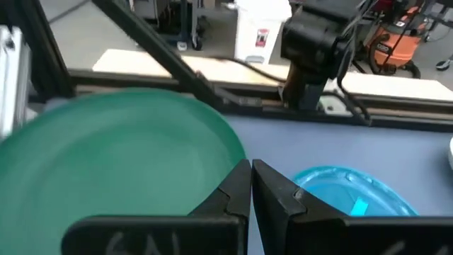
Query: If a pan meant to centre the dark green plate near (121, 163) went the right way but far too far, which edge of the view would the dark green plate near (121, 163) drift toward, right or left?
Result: right
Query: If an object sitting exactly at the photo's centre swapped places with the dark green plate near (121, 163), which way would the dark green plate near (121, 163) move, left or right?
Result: right
